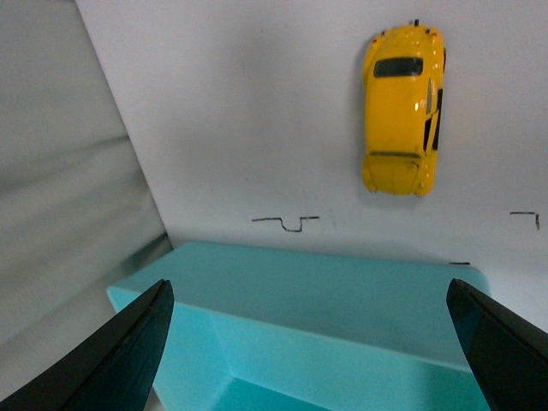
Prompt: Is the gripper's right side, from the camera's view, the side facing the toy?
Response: yes

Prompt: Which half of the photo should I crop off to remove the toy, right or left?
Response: right

